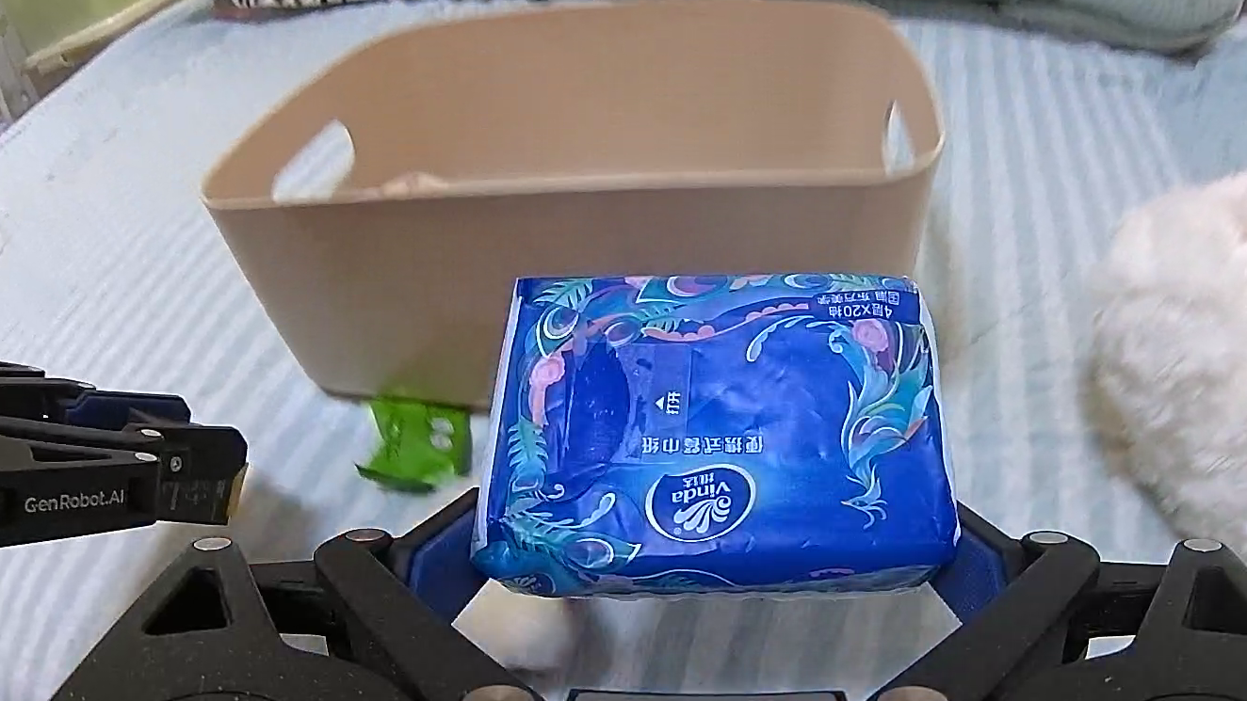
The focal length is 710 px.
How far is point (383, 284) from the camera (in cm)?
23.5
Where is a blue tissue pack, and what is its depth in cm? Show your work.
Pixel: (685, 435)
Edges: (490, 437), (942, 431)
Apparent size = √((942 - 490)² + (437 - 431)²) = 452 px
Physical size ≈ 7.9 cm
Distance = focal length × physical size / apparent size = 710 × 7.9 / 452 = 12.4 cm
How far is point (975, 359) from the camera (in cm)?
30.2
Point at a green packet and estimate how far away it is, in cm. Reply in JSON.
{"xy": [423, 452], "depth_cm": 26.1}
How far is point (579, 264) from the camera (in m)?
0.22
